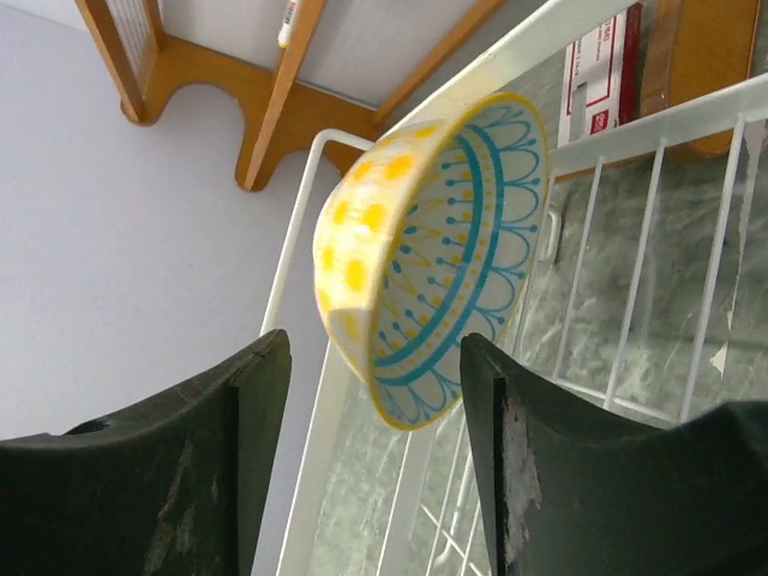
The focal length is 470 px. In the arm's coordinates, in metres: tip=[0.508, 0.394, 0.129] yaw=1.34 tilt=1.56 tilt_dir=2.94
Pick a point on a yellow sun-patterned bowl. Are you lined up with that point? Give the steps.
Yellow sun-patterned bowl: pixel (427, 228)
Going straight down, the gripper lands at: (651, 398)
Offset right in the picture ≈ 0.003 m
Offset up in the picture ≈ 0.052 m
Picture right, in the arm's axes = (cos(yaw), sin(yaw)) = (cos(1.34), sin(1.34)) = (0.229, 0.973)
Picture up, in the arm's axes = (-sin(yaw), cos(yaw)) = (-0.973, 0.229)
Move = offset right * picture right + offset up * picture up = 0.003 * (0.229, 0.973) + 0.052 * (-0.973, 0.229) = (-0.050, 0.015) m
Goal = tip + move = (0.508, 0.394) + (-0.050, 0.015) = (0.458, 0.409) m
Length of the move = sqrt((-0.050)^2 + 0.015^2) = 0.052 m
Lined up (within 0.02 m)? 0.052 >= 0.02, so no
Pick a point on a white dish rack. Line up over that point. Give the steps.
White dish rack: pixel (737, 108)
Going straight down, the gripper lands at: (651, 398)
Offset right in the picture ≈ 0.091 m
Offset up in the picture ≈ 0.037 m
Picture right, in the arm's axes = (cos(yaw), sin(yaw)) = (cos(1.34), sin(1.34)) = (0.229, 0.973)
Picture up, in the arm's axes = (-sin(yaw), cos(yaw)) = (-0.973, 0.229)
Move = offset right * picture right + offset up * picture up = 0.091 * (0.229, 0.973) + 0.037 * (-0.973, 0.229) = (-0.015, 0.097) m
Goal = tip + move = (0.508, 0.394) + (-0.015, 0.097) = (0.493, 0.491) m
Length of the move = sqrt((-0.015)^2 + 0.097^2) = 0.098 m
Lined up before moving (within 0.02 m)? 0.098 >= 0.02, so no
